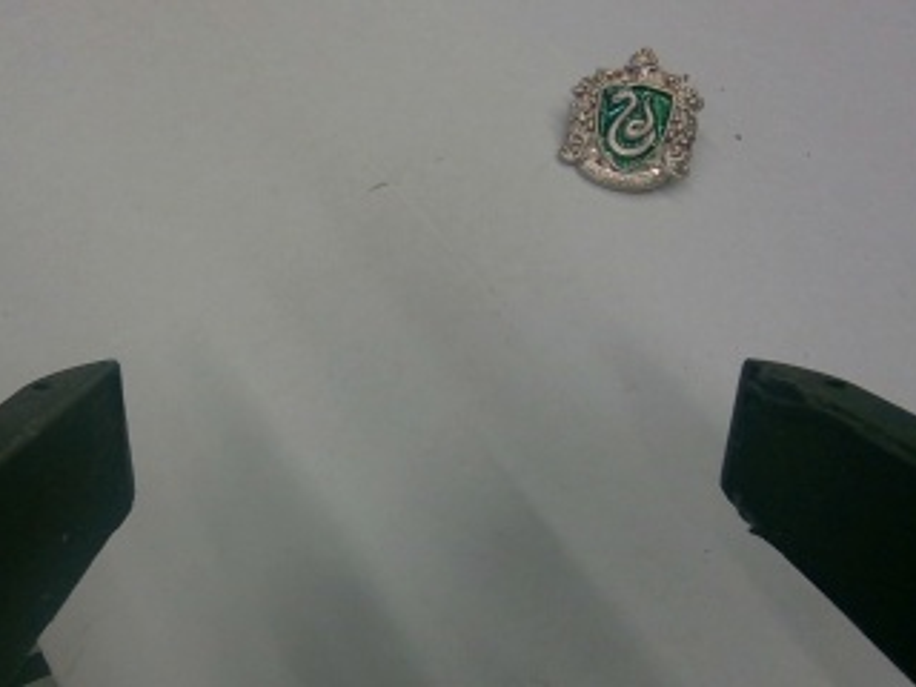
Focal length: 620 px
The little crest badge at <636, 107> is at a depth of 0.165 m.
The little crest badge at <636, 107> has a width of 0.032 m.
